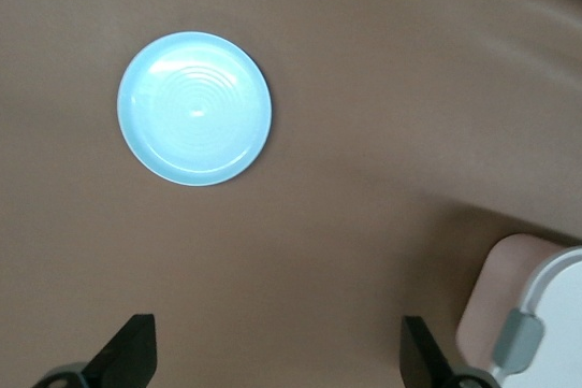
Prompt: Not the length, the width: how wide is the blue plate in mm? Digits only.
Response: 187

